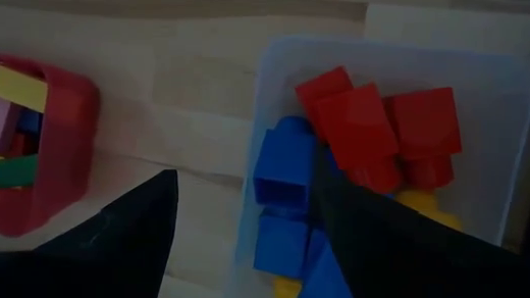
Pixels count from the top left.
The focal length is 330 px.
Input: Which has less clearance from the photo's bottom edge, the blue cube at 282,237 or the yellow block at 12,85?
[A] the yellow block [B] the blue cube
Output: [B] the blue cube
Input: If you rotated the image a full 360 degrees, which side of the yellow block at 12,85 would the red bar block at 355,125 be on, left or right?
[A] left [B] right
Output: [B] right
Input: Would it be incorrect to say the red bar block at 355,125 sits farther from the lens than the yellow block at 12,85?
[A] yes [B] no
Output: [A] yes
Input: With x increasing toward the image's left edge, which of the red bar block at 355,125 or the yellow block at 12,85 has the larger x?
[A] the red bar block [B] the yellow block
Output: [B] the yellow block
